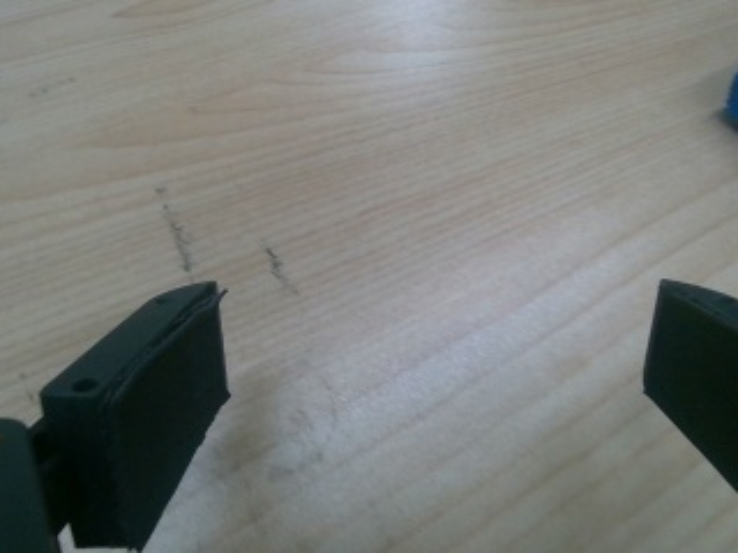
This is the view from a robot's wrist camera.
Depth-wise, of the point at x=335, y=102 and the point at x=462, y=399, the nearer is the point at x=462, y=399.
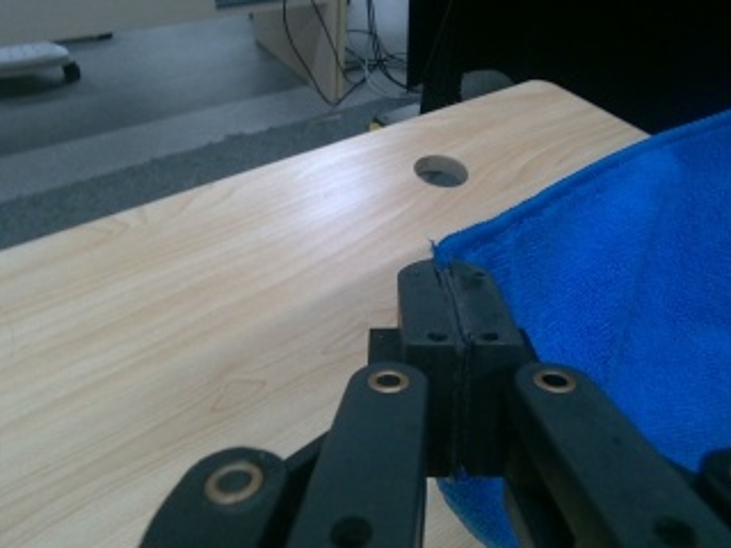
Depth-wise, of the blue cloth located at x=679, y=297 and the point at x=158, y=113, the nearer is the blue cloth located at x=679, y=297.
